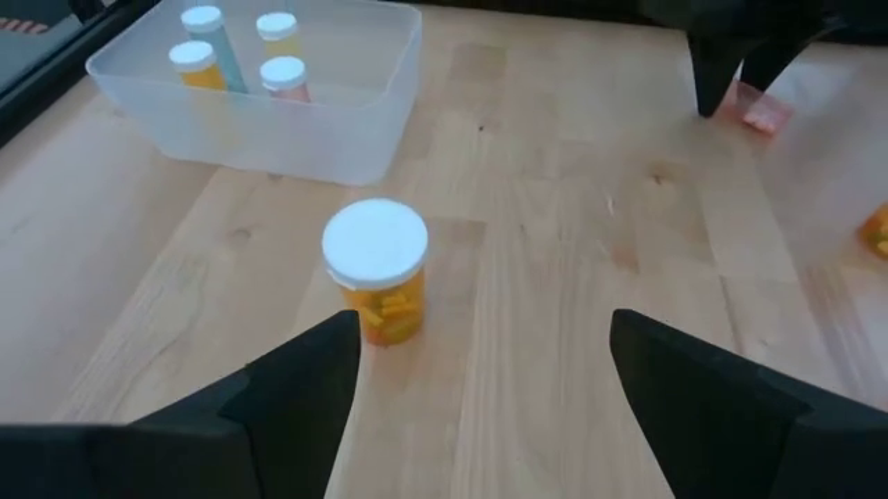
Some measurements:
To be level with the central amber bottle at pixel (375, 270), the gripper must still advance 71 mm.
With respect to the gripper tips, the lateral displacement of the central amber bottle at pixel (375, 270) is 39 mm to the left.
